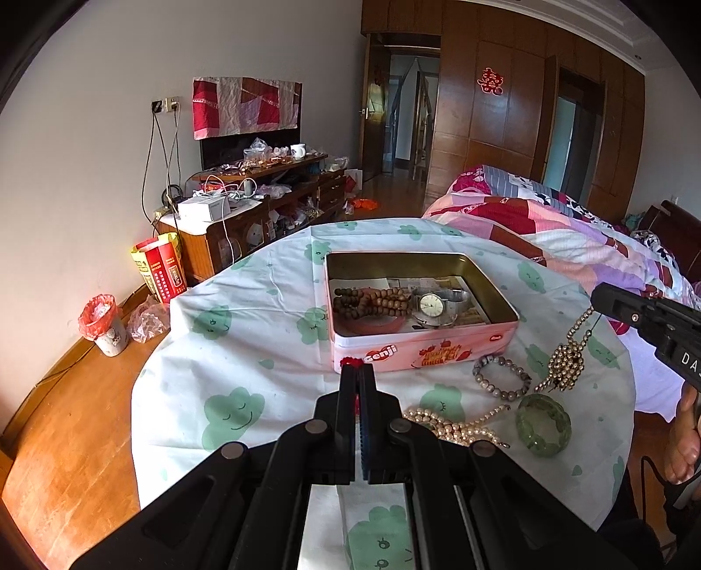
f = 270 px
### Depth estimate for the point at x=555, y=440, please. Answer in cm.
16.9 cm.

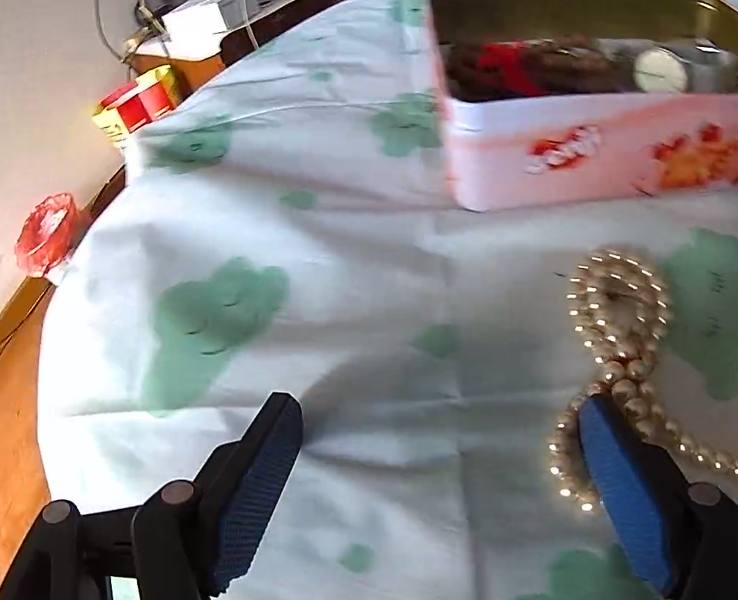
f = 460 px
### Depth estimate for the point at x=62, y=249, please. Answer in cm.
98.6 cm.

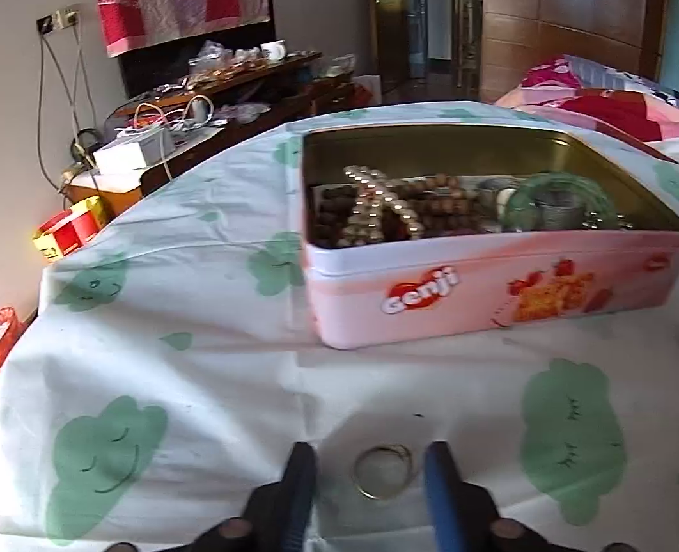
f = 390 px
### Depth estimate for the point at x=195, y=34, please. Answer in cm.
129.6 cm.

